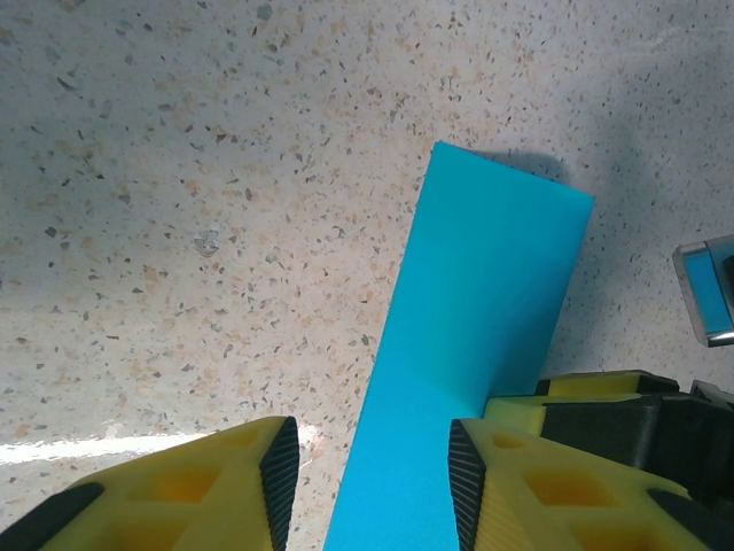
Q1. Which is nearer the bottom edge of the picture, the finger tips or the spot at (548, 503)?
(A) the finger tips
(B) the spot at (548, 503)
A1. B

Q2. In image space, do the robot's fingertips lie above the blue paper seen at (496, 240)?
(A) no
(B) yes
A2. A

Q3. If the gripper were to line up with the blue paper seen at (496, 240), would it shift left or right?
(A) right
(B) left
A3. A

